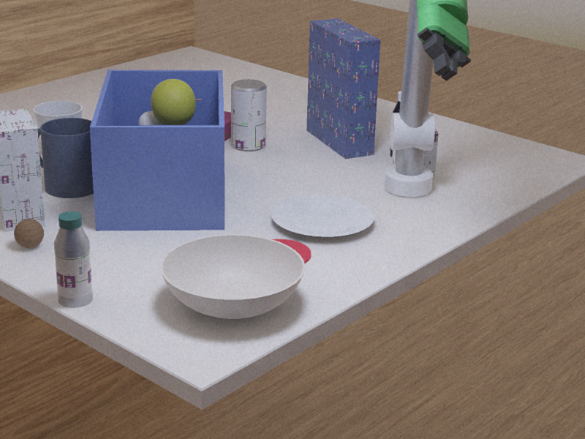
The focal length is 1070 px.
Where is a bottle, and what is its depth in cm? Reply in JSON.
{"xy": [72, 262], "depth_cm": 140.8}
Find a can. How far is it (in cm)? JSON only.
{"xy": [248, 115], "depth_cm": 195.8}
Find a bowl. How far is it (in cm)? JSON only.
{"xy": [232, 274], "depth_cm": 151.1}
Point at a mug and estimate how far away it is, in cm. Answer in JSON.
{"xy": [66, 157], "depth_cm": 174.2}
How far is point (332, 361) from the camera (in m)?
3.026
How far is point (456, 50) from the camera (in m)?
1.477
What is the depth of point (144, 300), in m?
1.460
